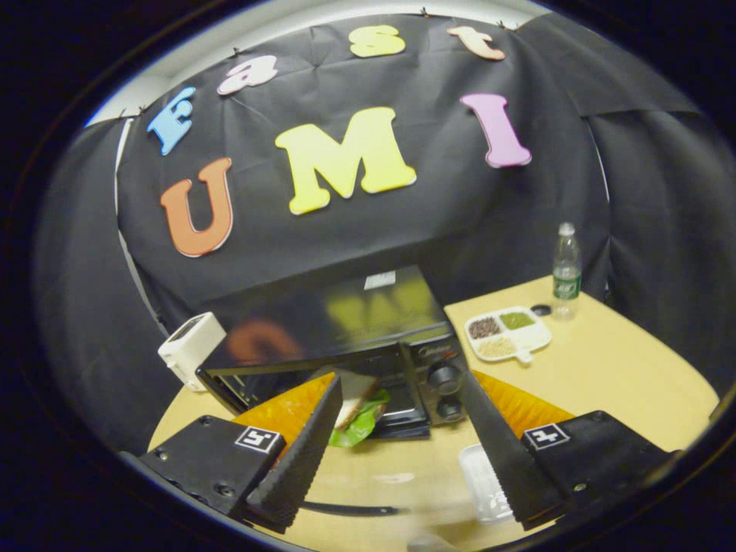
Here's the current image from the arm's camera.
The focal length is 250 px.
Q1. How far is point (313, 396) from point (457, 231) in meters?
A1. 0.600 m

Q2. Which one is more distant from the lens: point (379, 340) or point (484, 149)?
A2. point (484, 149)

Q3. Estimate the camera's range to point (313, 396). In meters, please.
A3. 0.116 m

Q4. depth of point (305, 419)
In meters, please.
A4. 0.092 m

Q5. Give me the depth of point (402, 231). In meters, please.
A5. 0.623 m

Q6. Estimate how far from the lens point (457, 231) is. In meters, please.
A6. 0.612 m

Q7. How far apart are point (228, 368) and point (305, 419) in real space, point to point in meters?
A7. 0.243 m

